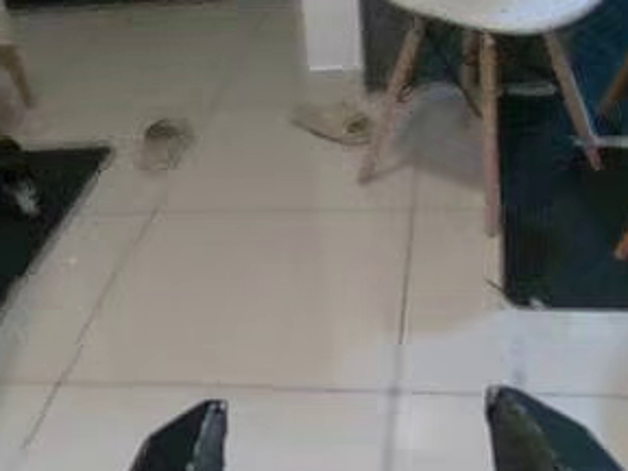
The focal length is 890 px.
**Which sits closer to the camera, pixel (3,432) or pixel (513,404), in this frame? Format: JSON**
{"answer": "pixel (513,404)"}

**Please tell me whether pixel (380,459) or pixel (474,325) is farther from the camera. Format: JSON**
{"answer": "pixel (474,325)"}

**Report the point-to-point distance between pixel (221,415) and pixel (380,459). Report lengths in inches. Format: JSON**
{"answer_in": 41.7}

